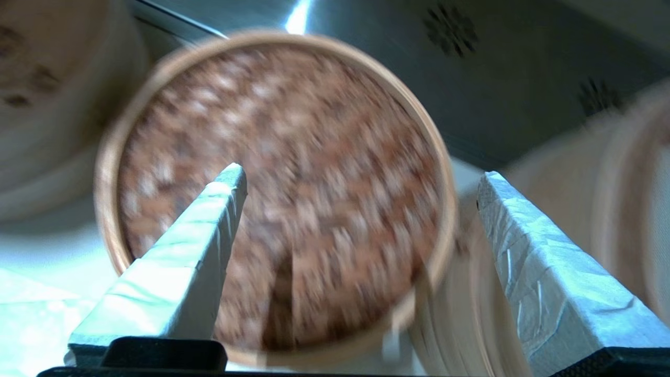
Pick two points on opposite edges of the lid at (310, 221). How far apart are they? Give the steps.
True size ≈ 23.6 cm
Opposite edges: (169, 82), (394, 304)
Size in the image = √((394 − 169)² + (304 − 82)²) = 316 px
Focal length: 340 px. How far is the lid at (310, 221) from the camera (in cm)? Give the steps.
Distance = focal length × true size ÷ size in the image = 340 × 23.6 ÷ 316 = 25.4 cm
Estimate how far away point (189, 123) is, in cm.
24.9
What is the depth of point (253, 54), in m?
0.28
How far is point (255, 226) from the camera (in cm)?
24.0
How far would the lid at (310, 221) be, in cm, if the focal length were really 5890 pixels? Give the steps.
Distance = focal length × true size ÷ size in the image = 5890 × 23.6 ÷ 316 = 439.9 cm
